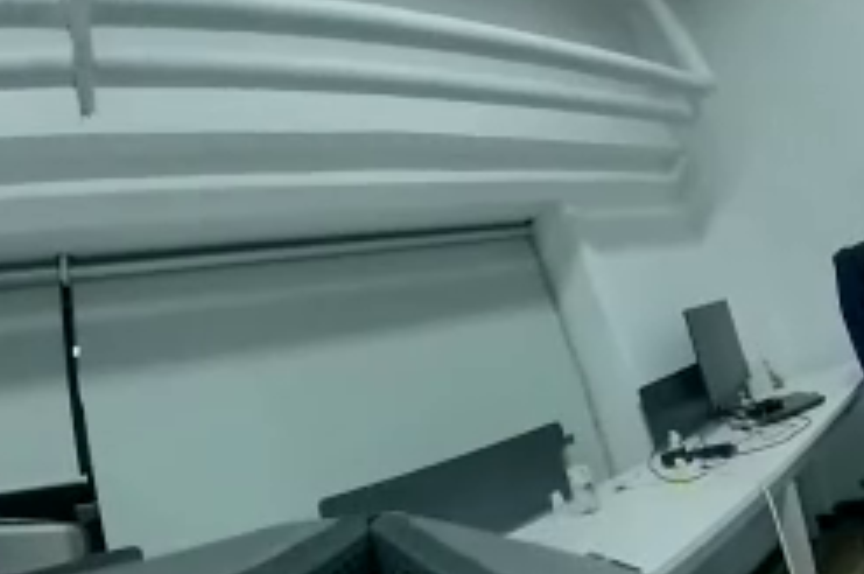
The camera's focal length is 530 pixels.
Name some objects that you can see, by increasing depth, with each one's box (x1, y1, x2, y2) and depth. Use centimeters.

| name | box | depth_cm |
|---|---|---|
| white window blind | [77, 234, 605, 553] | 147.4 |
| black computer monitor | [686, 301, 752, 410] | 187.6 |

